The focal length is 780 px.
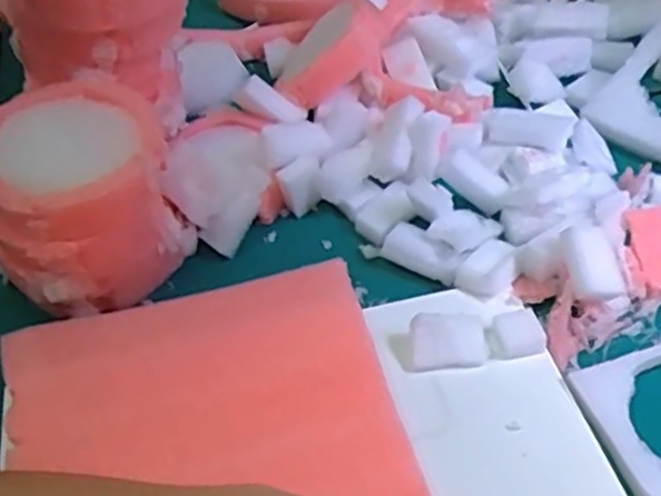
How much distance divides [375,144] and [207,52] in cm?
17.6

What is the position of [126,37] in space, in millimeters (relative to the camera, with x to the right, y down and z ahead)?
(-120, -124, 460)

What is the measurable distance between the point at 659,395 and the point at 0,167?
37.0cm

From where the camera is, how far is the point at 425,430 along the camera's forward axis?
0.409 metres

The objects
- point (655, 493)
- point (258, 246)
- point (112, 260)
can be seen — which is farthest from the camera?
point (258, 246)

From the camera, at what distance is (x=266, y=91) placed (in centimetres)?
56.1

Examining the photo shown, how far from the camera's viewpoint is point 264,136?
1.742 ft

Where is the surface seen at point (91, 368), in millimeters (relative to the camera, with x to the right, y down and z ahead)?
(-129, 65, 426)

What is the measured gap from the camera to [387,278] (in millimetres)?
491

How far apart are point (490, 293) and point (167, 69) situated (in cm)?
25.9

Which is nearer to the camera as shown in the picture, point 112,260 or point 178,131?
point 112,260

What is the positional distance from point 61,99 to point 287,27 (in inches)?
9.61

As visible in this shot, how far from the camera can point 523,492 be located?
383mm

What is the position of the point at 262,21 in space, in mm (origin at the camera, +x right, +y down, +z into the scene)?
(-60, -199, 687)

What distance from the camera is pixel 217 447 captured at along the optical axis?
40.7 centimetres

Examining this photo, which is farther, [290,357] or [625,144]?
[625,144]

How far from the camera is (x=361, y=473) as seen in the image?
395 mm

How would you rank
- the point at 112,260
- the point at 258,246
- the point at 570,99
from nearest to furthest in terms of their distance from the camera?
the point at 112,260 < the point at 258,246 < the point at 570,99

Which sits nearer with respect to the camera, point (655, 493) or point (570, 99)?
point (655, 493)

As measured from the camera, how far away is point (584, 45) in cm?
60.7

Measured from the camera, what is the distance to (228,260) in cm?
51.1

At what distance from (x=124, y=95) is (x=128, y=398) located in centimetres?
18.2

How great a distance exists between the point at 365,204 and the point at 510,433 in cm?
18.8
